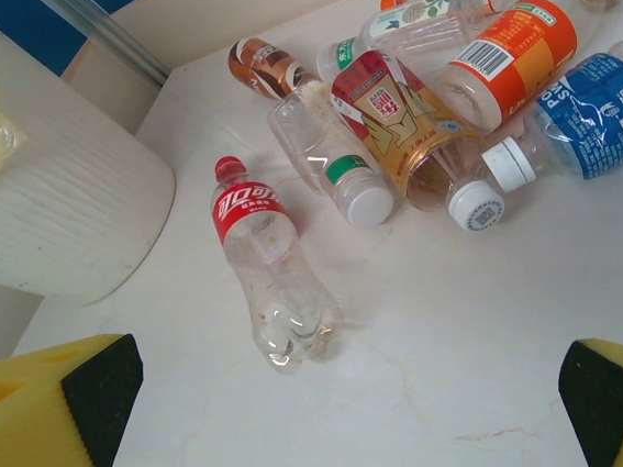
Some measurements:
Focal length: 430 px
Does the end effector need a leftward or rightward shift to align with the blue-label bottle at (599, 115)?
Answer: Right.
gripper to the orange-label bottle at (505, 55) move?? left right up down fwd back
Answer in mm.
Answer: Right by 104 millimetres / up by 32 millimetres / forward by 231 millimetres.
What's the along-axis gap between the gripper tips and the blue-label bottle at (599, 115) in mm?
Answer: 159 millimetres.
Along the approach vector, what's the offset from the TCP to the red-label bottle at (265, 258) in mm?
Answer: 201 millimetres.
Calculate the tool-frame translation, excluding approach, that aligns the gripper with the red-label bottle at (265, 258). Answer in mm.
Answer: Left by 62 millimetres / down by 110 millimetres.
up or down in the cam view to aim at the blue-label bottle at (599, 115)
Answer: Up.
